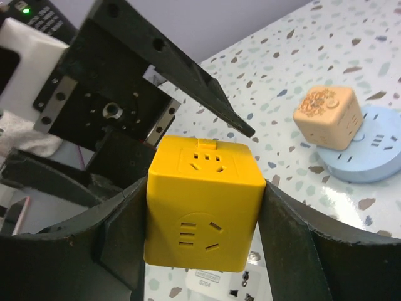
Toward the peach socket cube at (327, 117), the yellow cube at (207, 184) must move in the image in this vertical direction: up.
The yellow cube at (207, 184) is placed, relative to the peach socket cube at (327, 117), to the left in this shot.
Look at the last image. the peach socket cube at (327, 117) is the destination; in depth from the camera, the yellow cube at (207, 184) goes farther
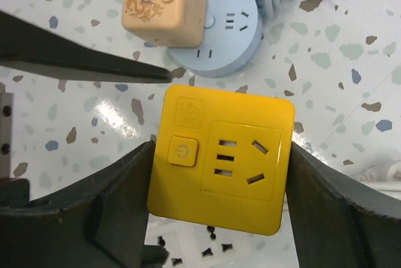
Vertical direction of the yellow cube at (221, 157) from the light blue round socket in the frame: down
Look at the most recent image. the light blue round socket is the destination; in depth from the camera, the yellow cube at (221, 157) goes farther
